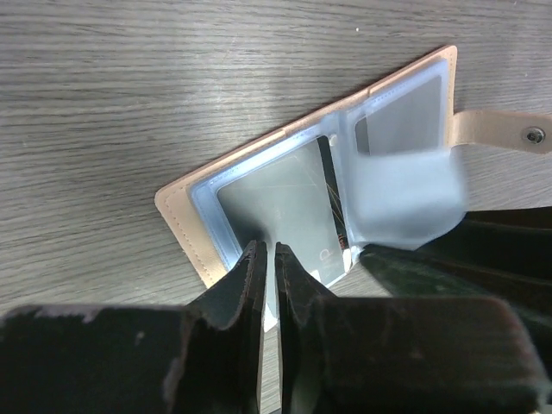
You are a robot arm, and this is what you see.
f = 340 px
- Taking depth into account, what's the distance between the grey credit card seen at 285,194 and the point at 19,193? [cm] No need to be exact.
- 10 centimetres.
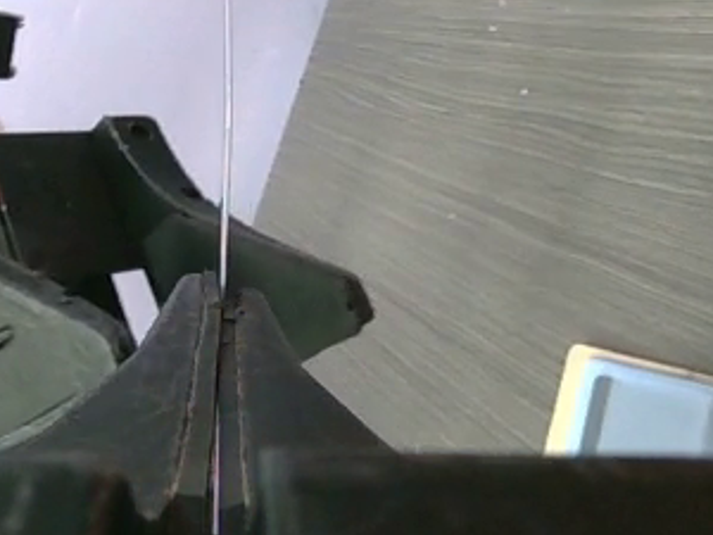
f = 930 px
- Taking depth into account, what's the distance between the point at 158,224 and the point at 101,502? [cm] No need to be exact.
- 24 centimetres.
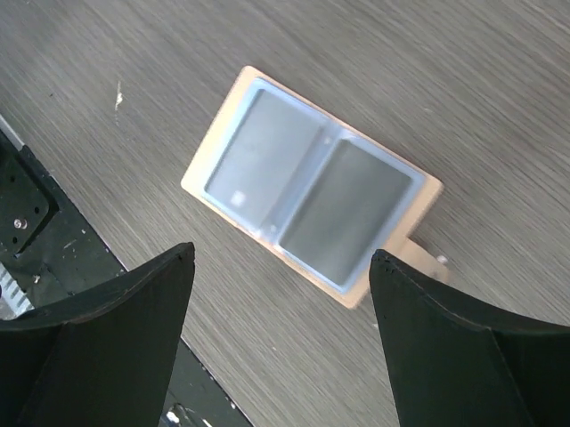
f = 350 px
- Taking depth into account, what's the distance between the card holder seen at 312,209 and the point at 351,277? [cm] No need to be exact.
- 5 centimetres.
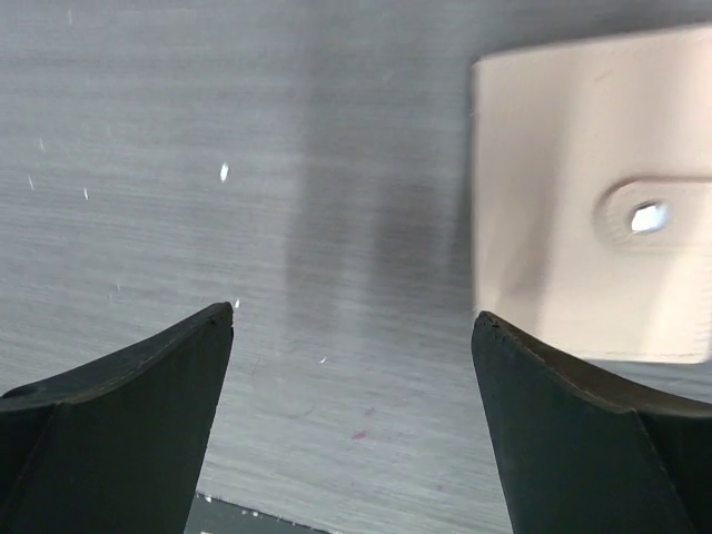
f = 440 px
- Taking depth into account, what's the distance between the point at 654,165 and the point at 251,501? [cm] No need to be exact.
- 25 centimetres.
